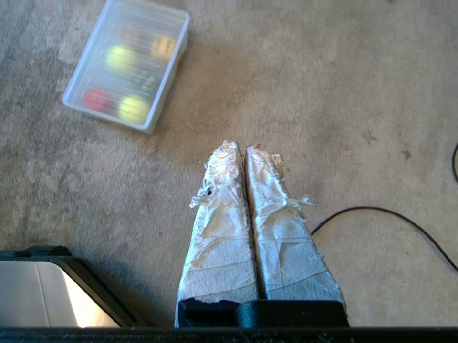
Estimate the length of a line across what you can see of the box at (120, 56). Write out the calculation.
True size ≈ 19.0 cm
Edge pixels: (87, 43), (173, 77)
Size in pixels = √((173 − 87)² + (77 − 43)²) = 92 px
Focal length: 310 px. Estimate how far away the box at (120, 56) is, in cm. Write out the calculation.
Distance from the camera = focal length × true size / size in pixels = 310 × 19.0 / 92 = 64.0 cm
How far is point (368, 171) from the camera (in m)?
0.64
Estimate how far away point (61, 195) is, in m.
0.65
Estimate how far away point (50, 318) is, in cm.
37.8
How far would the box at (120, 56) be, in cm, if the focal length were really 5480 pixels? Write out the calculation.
Distance from the camera = focal length × true size / size in pixels = 5480 × 19.0 / 92 = 1131.7 cm
